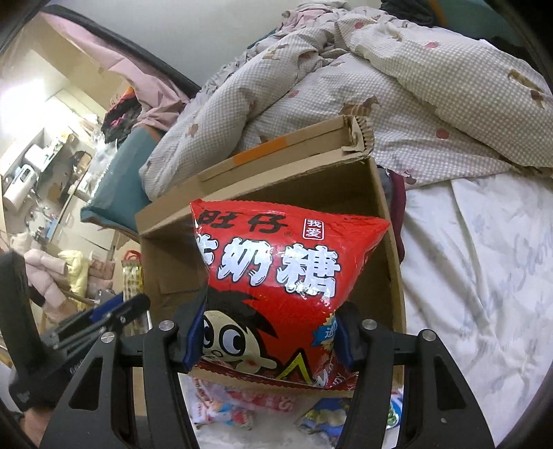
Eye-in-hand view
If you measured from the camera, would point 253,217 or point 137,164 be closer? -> point 253,217
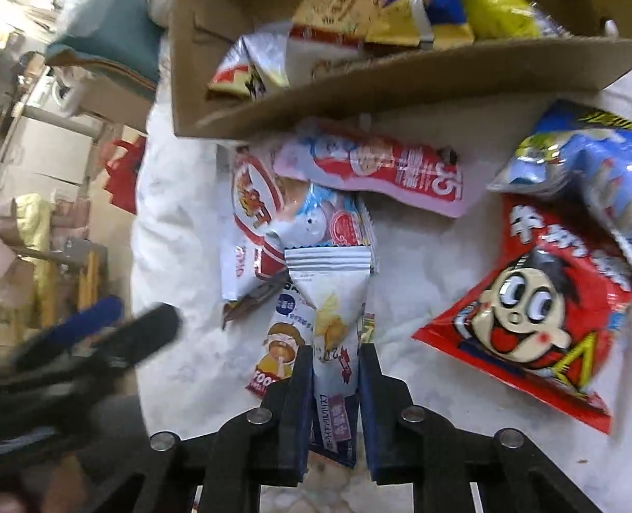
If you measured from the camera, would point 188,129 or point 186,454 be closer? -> point 186,454
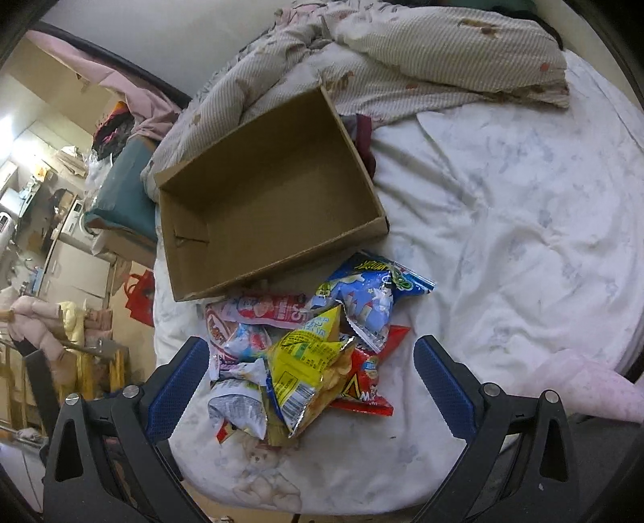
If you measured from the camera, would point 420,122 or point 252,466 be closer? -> point 252,466
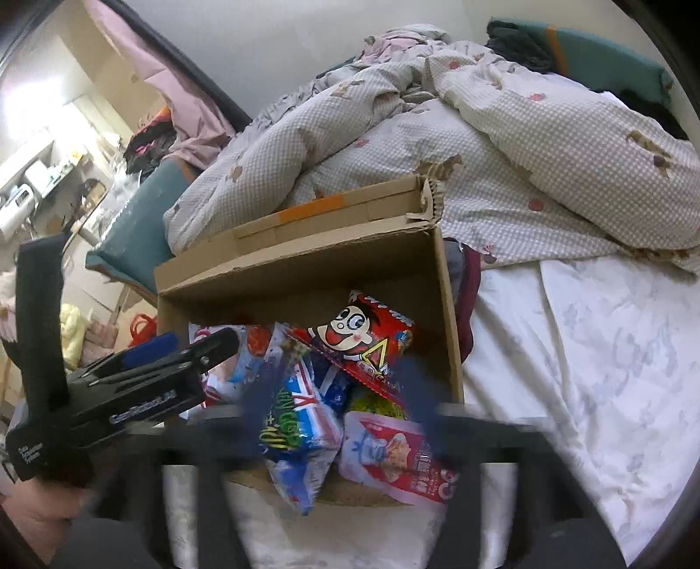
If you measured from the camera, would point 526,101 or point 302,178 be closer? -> point 526,101
